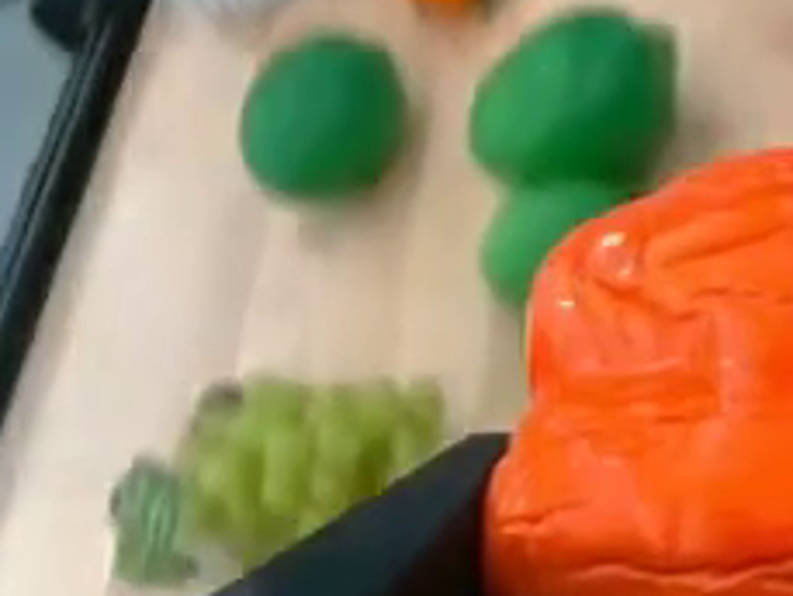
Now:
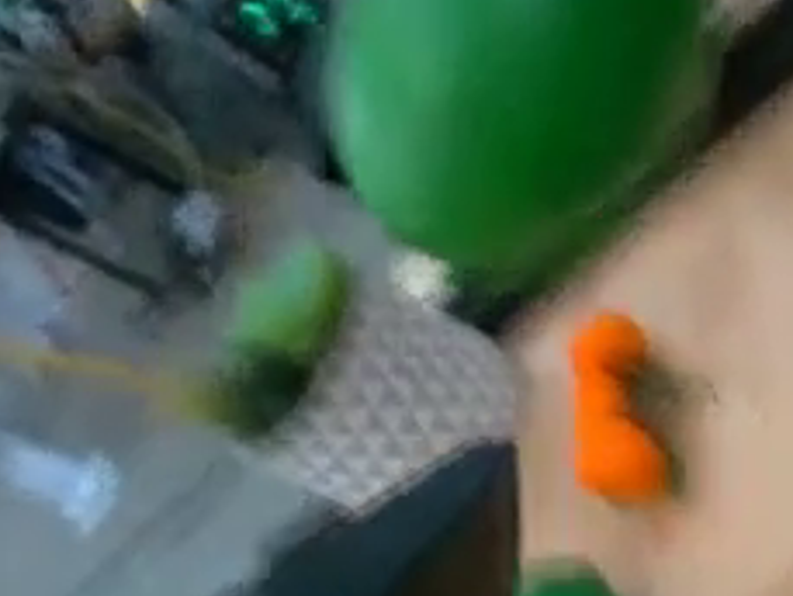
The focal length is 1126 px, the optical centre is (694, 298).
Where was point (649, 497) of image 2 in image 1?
[456, 4]
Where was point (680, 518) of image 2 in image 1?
[480, 30]
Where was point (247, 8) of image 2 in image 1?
out of view
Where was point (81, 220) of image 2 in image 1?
out of view
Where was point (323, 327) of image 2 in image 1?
out of view
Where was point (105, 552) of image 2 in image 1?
out of view
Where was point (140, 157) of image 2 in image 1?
out of view
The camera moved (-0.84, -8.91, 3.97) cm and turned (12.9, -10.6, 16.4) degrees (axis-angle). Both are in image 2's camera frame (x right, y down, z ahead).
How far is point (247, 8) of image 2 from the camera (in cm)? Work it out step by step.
Match in image 1: out of view, so can't triangulate
Depth ~ 476.0 cm
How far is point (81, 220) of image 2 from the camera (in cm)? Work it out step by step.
Match in image 1: out of view, so can't triangulate
Depth ~ 463.8 cm
